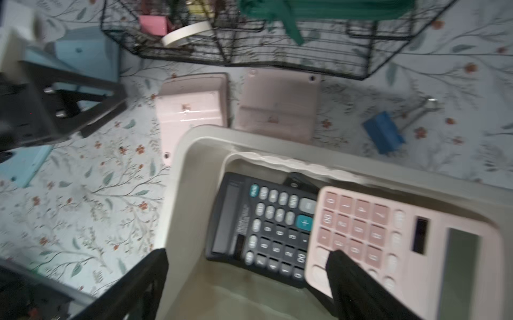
Along the approach axis, how far is the black calculator near <262, 212> ahead of the jaws?
roughly 13.0 centimetres
how far do the fingers have to go forward to get to the pink calculator near <431, 255>
roughly 5.3 centimetres
The gripper needs to line up with the black calculator near <262, 212>; what side-to-side move does that take?
1.8 centimetres right
